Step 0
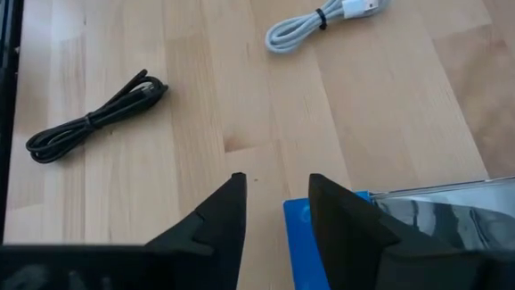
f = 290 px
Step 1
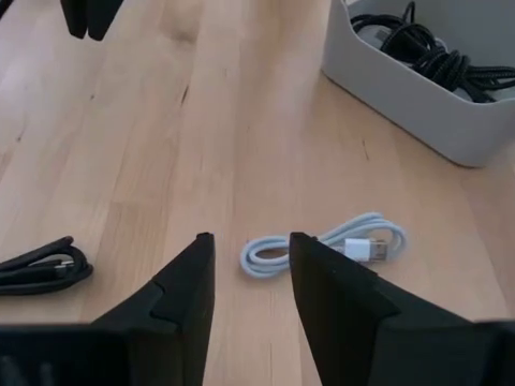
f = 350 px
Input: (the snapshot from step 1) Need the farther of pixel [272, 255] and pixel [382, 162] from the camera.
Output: pixel [382, 162]
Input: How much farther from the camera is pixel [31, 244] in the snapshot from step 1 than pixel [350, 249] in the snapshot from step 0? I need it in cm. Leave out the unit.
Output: 14.4
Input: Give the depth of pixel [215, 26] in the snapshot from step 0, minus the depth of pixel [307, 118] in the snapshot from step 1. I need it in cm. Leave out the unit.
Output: -4.6
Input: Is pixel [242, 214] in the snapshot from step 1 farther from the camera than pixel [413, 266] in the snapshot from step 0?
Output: yes
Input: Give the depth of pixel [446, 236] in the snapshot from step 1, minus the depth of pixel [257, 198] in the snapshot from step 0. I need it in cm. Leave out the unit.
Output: 4.2
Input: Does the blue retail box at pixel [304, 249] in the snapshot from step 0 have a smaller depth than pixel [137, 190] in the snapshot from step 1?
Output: yes
